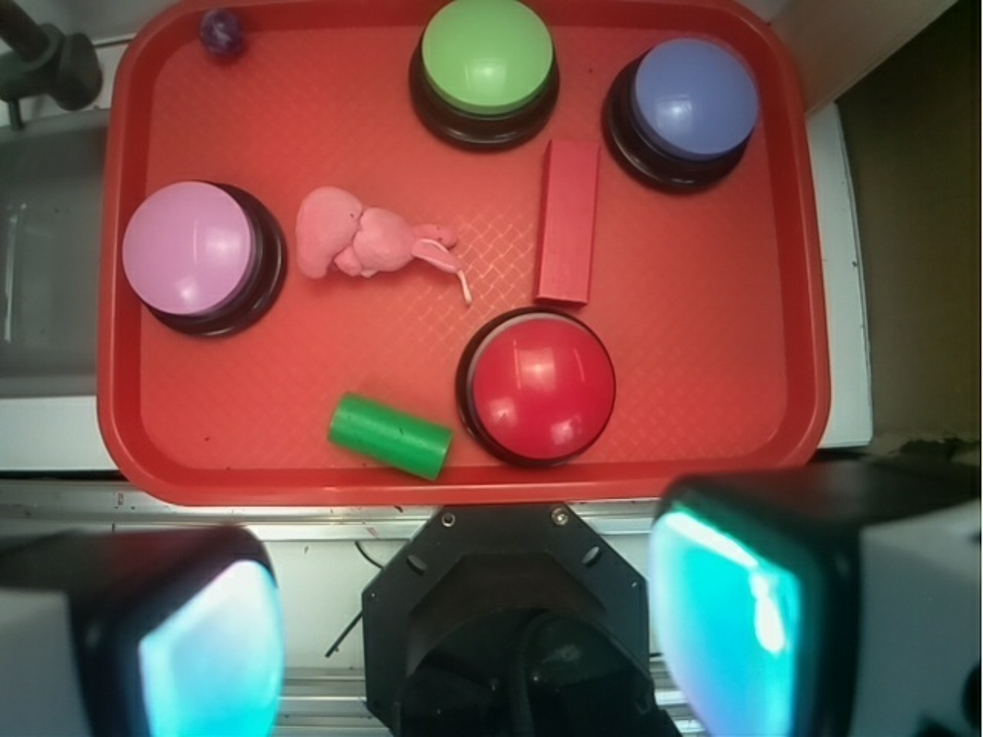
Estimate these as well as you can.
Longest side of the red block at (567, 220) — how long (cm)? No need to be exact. around 9 cm
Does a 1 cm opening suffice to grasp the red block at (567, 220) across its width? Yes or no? No.
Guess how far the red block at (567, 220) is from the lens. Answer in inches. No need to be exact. Roughly 11 in from the viewpoint.
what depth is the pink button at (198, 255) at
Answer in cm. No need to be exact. Somewhere near 25 cm.
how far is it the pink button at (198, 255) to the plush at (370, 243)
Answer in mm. The distance is about 89 mm.
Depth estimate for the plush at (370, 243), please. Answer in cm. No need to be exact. The camera is 25 cm from the plush at (370, 243).
